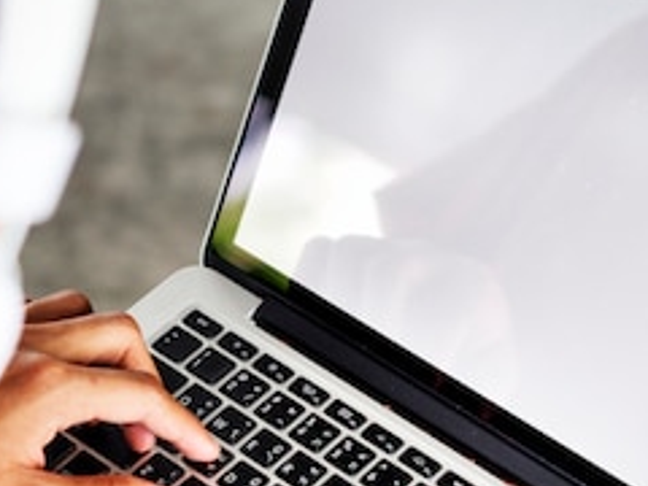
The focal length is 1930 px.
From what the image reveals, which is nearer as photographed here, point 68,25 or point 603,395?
point 68,25

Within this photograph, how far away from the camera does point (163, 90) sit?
2.07m

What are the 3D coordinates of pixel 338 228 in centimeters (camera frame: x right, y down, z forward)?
(1, -1, 116)

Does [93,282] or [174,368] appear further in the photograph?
[93,282]

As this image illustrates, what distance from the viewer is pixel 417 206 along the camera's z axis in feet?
3.73

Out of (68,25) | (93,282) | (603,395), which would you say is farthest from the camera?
(93,282)

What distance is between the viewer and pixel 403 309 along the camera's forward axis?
115 cm

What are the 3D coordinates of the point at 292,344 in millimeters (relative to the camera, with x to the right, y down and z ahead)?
(-19, 62, 1188)

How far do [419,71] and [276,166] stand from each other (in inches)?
4.3

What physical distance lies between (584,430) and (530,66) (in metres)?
0.21

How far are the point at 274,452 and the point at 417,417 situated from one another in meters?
0.09

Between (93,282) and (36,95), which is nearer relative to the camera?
(36,95)

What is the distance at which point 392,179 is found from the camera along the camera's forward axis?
1.14m

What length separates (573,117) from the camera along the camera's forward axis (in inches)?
42.4

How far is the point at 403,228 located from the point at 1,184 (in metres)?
0.48

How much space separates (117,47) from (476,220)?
104 cm

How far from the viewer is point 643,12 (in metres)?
1.04

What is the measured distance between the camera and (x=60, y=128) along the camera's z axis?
702 mm

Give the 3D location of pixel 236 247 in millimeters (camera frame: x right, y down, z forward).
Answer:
(-55, 2, 1202)

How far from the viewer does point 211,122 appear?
2.05 meters

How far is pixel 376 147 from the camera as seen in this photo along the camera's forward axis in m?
1.14

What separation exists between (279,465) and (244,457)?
0.8 inches

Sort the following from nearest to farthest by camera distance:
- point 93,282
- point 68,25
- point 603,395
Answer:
point 68,25, point 603,395, point 93,282
